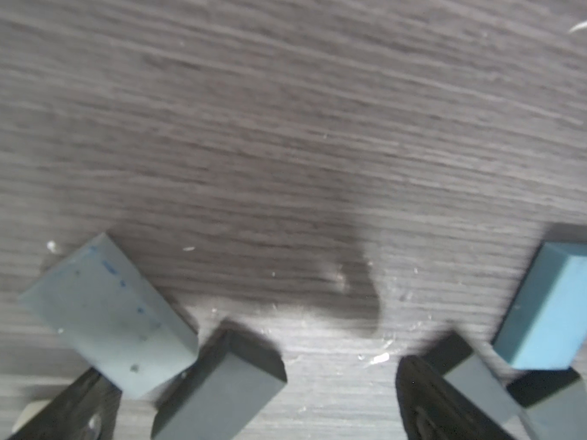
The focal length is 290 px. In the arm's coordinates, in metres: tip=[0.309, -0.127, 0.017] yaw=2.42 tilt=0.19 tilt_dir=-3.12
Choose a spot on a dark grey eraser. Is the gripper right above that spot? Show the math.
Dark grey eraser: at (218, 396)
Where the gripper would land: (253, 374)
Error right in the picture ≈ -0.011 m
Error up in the picture ≈ -0.002 m
Picture right, in the arm's axes = (cos(yaw), sin(yaw)) = (cos(2.42), sin(2.42)) = (-0.751, 0.661)
Picture up, in the arm's axes = (-sin(yaw), cos(yaw)) = (-0.661, -0.751)
Move = error right * picture right + error up * picture up = -0.011 * (-0.751, 0.661) + (-0.002) * (-0.661, -0.751) = (0.010, -0.006) m
New position = tip + move = (0.309, -0.127) + (0.010, -0.006) = (0.319, -0.133) m
Distance to move = sqrt(0.010^2 + (-0.006)^2) = 0.012 m
Lined up (within 0.02 m)? 0.012 < 0.02, so yes
